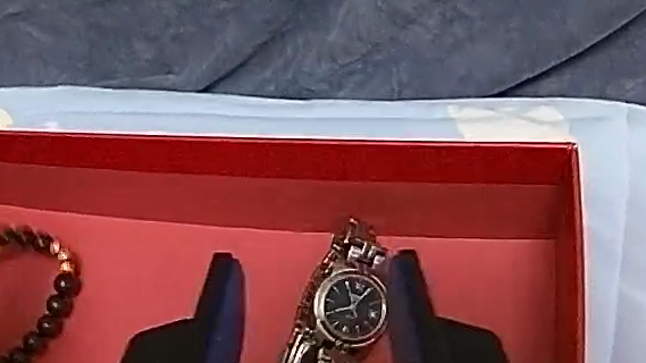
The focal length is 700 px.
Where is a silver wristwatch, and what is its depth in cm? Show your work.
Location: (341, 317)
Opposite edges: (294, 326), (361, 360)
Apparent span = sqrt((361 - 294)**2 + (360 - 326)**2) = 75 px
Actual span ~ 2.2 cm
Depth = focal length * actual span / apparent span = 700 * 2.2 / 75 = 20.5 cm
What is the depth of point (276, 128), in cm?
26.9
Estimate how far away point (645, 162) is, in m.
0.216
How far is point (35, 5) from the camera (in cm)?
84.7
